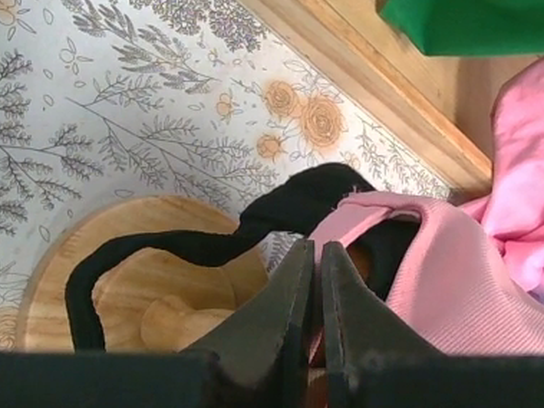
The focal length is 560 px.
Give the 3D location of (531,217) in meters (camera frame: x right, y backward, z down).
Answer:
(0.248, -0.509, 0.013)

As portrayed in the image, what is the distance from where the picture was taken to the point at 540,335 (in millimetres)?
142

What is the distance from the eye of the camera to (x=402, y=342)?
0.081 m

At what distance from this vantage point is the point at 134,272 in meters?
0.322

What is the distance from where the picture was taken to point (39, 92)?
1.075 ft

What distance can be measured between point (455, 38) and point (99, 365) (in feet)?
1.556

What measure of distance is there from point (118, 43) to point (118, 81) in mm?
24

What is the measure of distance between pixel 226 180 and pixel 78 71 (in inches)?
4.58

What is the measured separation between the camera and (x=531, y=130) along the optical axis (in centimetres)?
48.0

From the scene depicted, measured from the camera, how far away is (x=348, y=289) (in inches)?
4.18

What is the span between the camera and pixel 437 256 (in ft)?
0.530

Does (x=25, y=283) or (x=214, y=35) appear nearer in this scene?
(x=25, y=283)

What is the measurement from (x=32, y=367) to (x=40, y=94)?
12.72 inches

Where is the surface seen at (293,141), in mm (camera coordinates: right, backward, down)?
(17, -427, -48)

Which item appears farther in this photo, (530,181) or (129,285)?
(530,181)

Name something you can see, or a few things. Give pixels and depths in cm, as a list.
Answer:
- round wooden stand [127,290]: 31.8 cm

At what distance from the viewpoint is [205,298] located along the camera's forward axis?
1.128 ft
